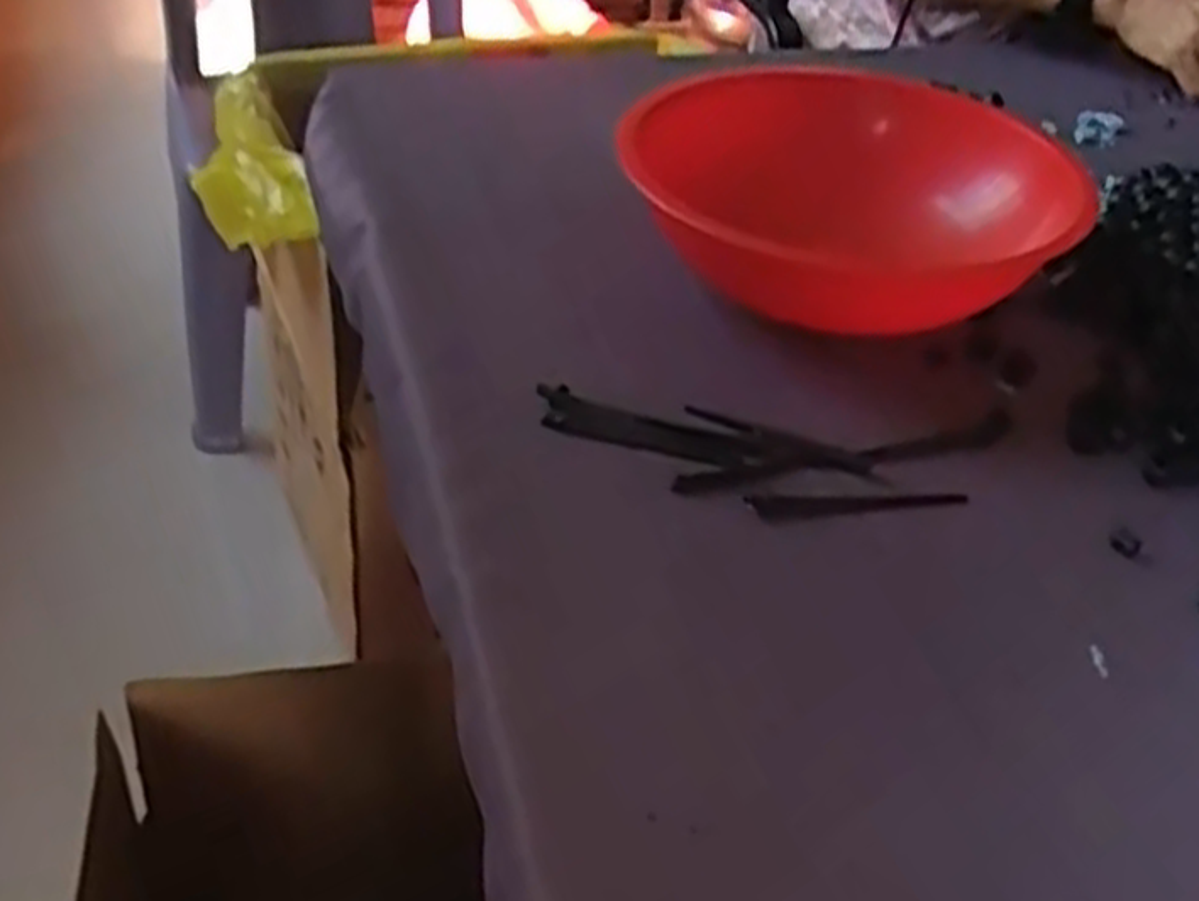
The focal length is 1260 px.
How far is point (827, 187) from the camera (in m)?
0.694
